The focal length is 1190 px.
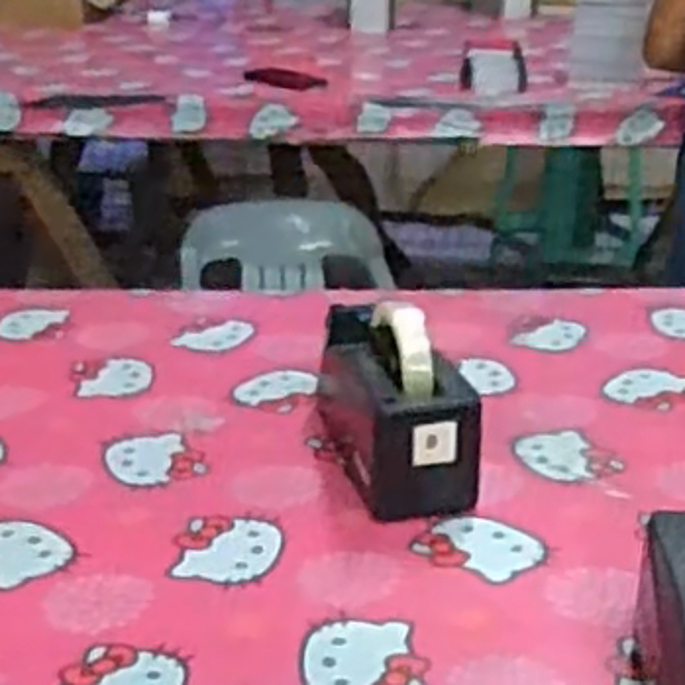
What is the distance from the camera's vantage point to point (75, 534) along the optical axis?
0.826 metres

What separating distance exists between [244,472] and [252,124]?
127.6cm

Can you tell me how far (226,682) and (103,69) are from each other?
1869 millimetres

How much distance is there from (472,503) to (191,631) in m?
0.227

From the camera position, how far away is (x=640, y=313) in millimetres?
1190

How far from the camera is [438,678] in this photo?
681mm

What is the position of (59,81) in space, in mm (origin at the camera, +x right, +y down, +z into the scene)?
(-536, -493, 2319)

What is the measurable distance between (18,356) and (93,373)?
8.2cm

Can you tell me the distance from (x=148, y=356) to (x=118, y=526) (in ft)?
0.967

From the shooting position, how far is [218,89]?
2222mm

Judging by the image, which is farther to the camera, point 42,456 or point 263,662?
point 42,456

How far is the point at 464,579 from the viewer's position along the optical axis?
77.1 centimetres

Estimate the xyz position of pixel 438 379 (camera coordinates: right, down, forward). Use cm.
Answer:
(6.8, 2.7, 83.7)

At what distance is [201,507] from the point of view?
2.812 ft

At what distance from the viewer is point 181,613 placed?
2.430 ft

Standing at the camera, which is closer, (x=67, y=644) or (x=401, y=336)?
(x=67, y=644)

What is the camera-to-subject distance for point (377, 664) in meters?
0.693

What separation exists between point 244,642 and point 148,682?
2.47 inches

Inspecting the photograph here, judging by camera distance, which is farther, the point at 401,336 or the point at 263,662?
the point at 401,336

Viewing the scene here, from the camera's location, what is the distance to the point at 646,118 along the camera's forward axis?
6.975ft

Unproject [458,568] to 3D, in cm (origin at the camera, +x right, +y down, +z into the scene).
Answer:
(7.7, 15.1, 78.3)
